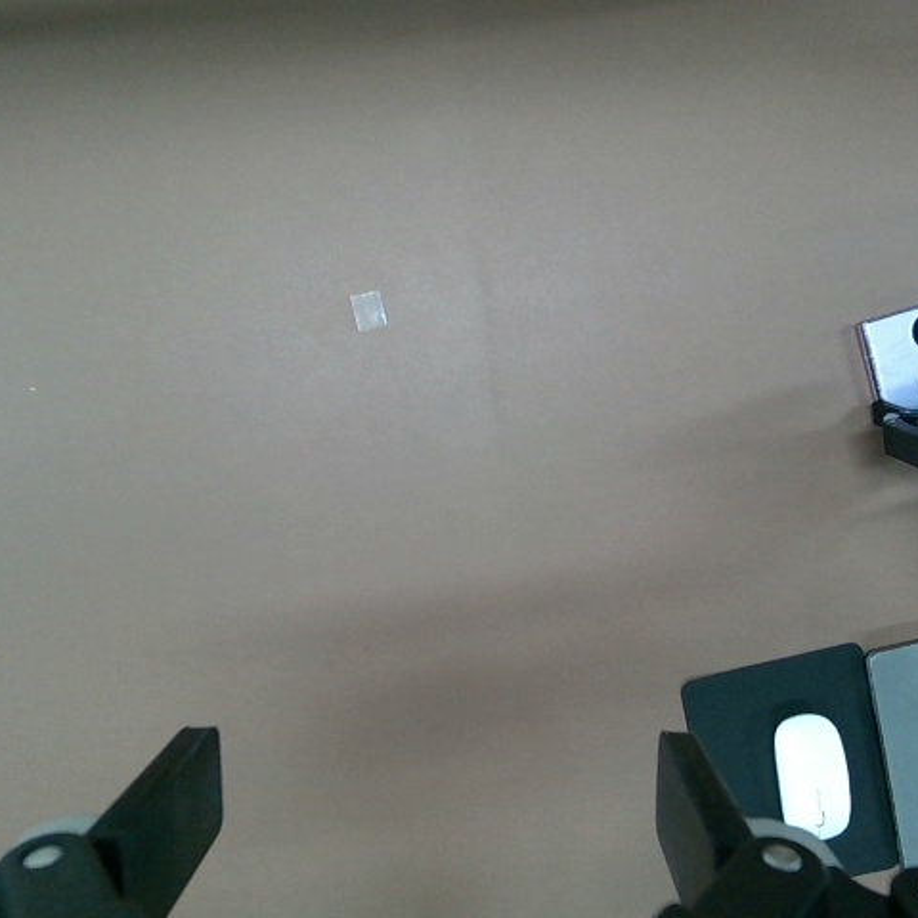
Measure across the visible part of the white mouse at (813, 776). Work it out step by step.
Physical size ≈ 5.9 cm
Edges: (780, 780), (848, 772)
Size in the image = √((848 - 780)² + (780 - 772)²) = 68 px
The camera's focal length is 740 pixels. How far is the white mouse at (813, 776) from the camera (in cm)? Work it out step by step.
Distance from the camera = focal length × physical size / size in the image = 740 × 5.9 / 68 = 64.2 cm
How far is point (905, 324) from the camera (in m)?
0.615
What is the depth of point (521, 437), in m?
0.614
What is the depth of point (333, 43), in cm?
58.9
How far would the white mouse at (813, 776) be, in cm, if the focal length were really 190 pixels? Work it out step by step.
Distance from the camera = focal length × physical size / size in the image = 190 × 5.9 / 68 = 16.5 cm
